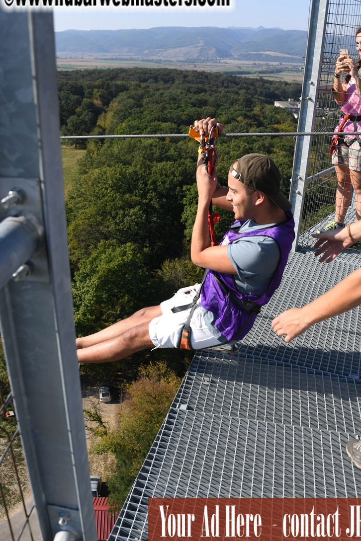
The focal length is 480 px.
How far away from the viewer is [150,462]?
3.31 meters

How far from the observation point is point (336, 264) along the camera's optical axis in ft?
19.6

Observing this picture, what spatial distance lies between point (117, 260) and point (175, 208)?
11.0m

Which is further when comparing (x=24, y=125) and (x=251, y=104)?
(x=251, y=104)

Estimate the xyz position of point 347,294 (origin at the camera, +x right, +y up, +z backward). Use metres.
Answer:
(0.73, -0.10, -2.08)

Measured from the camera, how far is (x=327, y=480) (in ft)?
10.2

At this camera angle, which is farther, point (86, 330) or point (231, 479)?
point (86, 330)

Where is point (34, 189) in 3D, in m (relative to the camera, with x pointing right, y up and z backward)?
(-0.29, 0.16, -0.95)

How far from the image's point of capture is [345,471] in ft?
10.5

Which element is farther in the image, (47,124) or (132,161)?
(132,161)

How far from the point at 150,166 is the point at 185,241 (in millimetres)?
7131

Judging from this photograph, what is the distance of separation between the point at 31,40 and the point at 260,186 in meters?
2.18

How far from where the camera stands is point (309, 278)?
5607 mm

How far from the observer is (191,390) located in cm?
393

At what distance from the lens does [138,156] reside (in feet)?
124

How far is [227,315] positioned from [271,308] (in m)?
1.94

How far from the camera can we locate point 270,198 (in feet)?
9.74

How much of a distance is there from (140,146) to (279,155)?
37.6 feet

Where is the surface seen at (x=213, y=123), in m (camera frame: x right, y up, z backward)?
(0.23, 1.03, -3.33)

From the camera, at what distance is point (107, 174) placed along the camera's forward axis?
33324 millimetres

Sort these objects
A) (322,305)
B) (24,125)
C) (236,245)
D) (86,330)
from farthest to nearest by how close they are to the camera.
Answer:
(86,330) → (236,245) → (322,305) → (24,125)

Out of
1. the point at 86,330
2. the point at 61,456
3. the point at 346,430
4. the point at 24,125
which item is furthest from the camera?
the point at 86,330

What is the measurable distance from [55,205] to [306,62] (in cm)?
505
